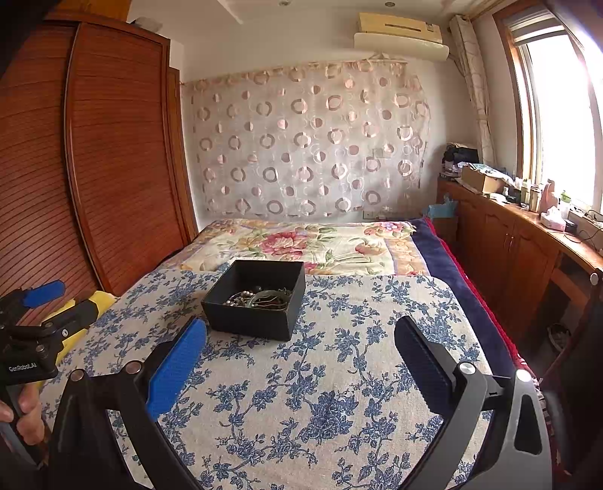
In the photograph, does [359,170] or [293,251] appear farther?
[359,170]

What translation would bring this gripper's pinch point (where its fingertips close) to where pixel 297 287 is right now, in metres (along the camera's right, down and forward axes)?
(-0.006, 0.011, 0.206)

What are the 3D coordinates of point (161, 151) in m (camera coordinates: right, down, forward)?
(-0.821, -0.610, 1.096)

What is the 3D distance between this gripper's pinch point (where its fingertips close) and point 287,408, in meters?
0.16

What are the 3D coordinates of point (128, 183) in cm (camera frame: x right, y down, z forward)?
(-85.0, -35.1, 87.6)

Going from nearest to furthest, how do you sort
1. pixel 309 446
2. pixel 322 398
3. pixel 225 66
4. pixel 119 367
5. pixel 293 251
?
pixel 309 446, pixel 322 398, pixel 119 367, pixel 293 251, pixel 225 66

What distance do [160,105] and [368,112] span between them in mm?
1656

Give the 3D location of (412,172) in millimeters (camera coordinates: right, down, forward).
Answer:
(1040, -763, 1879)

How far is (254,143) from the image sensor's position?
1.98m

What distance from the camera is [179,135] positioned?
189.1 cm

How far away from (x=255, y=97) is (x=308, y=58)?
62.5cm

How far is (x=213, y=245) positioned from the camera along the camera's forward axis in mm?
1246

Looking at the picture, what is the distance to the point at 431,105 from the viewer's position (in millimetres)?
1579

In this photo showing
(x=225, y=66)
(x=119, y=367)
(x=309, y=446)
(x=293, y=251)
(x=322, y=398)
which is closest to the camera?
(x=309, y=446)

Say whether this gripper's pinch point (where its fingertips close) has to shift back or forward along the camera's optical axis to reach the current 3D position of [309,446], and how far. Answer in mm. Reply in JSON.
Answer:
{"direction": "forward", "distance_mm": 40}

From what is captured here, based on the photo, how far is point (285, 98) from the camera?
175.7 cm

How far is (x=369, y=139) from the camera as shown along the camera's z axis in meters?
1.83

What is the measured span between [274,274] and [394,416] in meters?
0.29

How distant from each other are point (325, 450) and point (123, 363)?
0.31 m

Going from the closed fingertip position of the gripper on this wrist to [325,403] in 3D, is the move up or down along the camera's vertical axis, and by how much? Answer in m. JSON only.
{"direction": "down", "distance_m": 0.127}

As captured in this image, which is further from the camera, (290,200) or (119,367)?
(290,200)

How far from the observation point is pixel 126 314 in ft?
1.18

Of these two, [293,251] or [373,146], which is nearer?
[293,251]

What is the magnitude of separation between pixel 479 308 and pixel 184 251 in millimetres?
1422

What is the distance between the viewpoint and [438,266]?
3.081 feet

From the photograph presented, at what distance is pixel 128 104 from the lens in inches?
29.10

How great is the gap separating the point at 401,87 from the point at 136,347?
2389 mm
